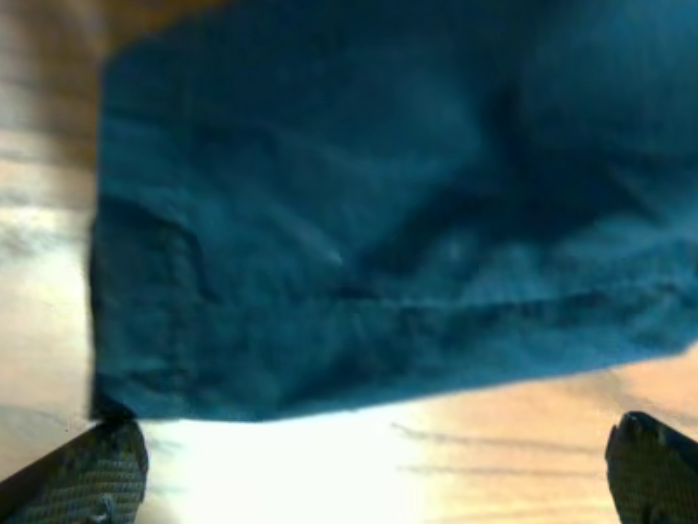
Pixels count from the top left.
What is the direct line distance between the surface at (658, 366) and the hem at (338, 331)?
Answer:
approx. 4.6 in
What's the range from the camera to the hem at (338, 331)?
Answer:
approx. 6.1 in
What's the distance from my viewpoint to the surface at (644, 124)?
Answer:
approx. 5.7 in
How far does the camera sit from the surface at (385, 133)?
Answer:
approx. 5.3 in
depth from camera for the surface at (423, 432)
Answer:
approx. 7.1 in
